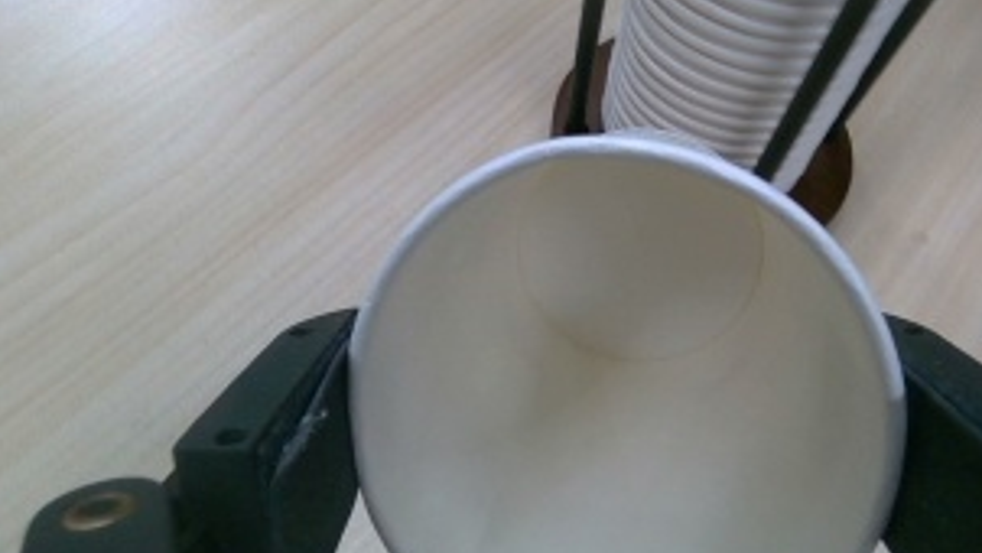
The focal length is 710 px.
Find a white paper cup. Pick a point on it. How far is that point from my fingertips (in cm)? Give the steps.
Where the fingertips would meet: at (590, 356), depth ≈ 11.4 cm
White paper cup: at (629, 382), depth ≈ 14.1 cm
Ahead = object depth - fingertip depth = 14.1 - 11.4 = 2.7 cm
Right of the fingertips ≈ 1.0 cm
Down from the fingertips ≈ 0.7 cm
Distance = √(ahead² + right² + down²) = √(2.7² + 1.0² + 0.7²) = 3.0 cm
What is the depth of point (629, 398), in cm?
13.4
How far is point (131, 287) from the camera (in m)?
0.22
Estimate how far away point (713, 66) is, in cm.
18.1
